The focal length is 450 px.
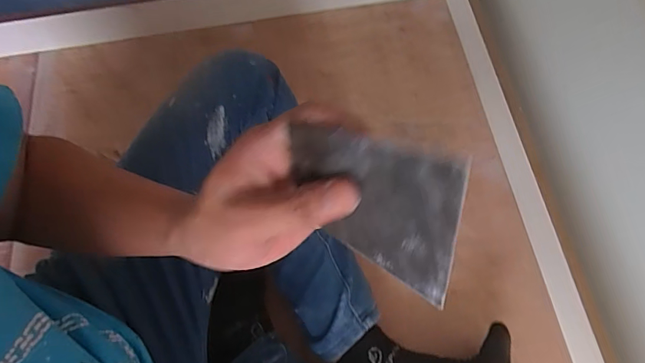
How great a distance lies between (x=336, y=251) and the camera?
0.555 metres

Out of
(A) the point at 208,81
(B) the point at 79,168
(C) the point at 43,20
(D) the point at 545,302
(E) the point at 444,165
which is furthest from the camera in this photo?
(C) the point at 43,20

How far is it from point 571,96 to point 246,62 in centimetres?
85.9

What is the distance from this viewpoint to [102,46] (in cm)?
83.0

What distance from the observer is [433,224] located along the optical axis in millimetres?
213

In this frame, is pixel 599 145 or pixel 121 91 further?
pixel 599 145

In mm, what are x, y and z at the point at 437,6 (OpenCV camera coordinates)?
(212, -322, 830)

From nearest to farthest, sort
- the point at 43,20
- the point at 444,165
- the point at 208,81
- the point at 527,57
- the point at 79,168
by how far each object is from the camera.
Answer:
the point at 444,165 < the point at 79,168 < the point at 208,81 < the point at 43,20 < the point at 527,57

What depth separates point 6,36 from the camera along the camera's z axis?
0.801 meters

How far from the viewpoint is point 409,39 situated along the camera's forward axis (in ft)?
2.651

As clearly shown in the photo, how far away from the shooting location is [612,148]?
105.3 cm

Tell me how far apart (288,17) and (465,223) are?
19.15 inches

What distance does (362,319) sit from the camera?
549 mm

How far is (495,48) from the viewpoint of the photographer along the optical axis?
0.993 meters

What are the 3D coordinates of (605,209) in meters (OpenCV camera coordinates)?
(0.683, 0.068, 1.089)

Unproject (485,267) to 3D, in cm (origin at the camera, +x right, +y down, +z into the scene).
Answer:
(22.7, 11.9, 62.8)

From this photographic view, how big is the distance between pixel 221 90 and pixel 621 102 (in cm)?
91.4

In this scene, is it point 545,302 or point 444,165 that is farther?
point 545,302

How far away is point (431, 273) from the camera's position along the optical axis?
236mm

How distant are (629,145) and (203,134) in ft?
3.271

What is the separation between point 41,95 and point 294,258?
576 millimetres

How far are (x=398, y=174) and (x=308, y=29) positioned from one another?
0.693 metres
